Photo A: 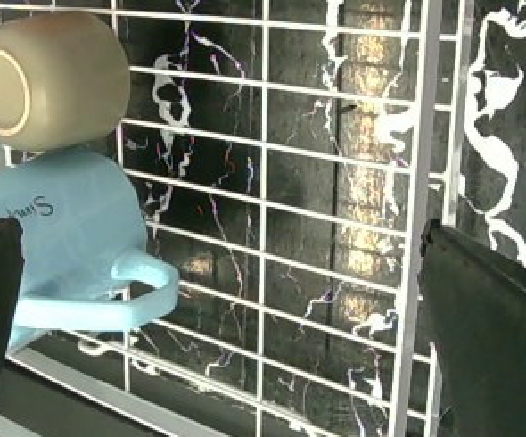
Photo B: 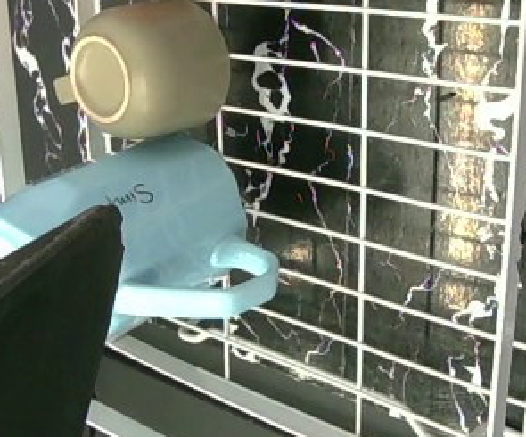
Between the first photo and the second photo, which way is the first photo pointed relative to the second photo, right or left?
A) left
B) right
B) right
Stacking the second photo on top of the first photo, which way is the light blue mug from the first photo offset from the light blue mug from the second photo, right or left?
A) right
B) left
B) left
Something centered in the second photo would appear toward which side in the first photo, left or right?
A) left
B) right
A) left
